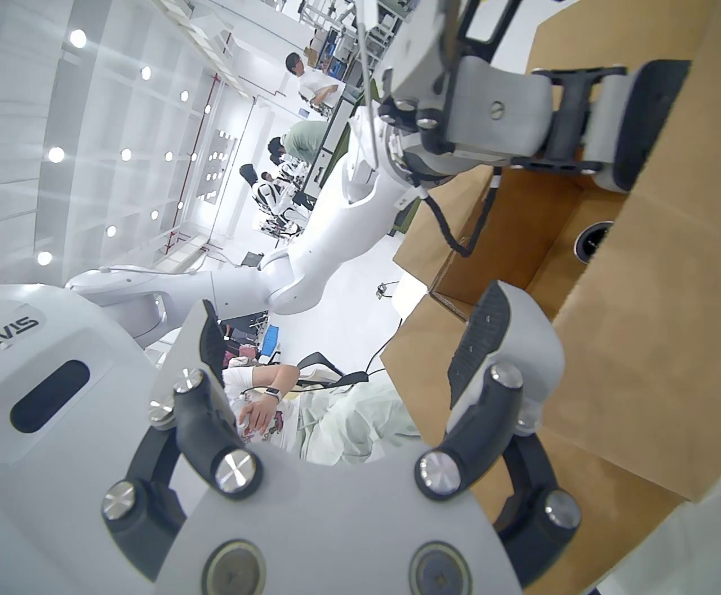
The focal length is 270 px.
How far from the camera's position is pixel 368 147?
24.1 cm

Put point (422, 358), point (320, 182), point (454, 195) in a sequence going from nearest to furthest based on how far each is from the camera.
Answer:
point (422, 358)
point (454, 195)
point (320, 182)

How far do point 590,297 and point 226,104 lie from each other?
808.9 cm

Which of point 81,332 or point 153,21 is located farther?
point 153,21

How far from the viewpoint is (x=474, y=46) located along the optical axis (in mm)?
126

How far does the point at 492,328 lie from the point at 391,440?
81.0 centimetres

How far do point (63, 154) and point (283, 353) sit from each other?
4.639 m

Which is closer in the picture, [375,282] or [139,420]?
[139,420]

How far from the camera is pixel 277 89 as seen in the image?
6.176 m

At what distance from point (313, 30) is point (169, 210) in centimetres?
530.2

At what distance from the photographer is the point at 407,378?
0.337 meters

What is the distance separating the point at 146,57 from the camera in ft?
14.469

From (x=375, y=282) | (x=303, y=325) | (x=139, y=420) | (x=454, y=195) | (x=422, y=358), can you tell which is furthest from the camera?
(x=303, y=325)

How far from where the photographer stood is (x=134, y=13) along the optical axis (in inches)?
149.37

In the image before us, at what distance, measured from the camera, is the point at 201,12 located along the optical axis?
15.136 ft

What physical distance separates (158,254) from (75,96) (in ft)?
12.111

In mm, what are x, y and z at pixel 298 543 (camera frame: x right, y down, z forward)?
(-10, 50, 49)

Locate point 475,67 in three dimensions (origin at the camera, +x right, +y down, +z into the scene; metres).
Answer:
(0.061, -0.106, 0.122)

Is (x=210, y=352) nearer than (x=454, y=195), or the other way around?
(x=210, y=352)

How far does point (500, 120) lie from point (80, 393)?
0.347m

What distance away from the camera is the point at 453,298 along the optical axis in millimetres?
394

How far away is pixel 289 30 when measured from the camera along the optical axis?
17.652 feet

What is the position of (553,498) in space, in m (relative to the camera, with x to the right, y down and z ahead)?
(0.050, 0.051, 0.059)
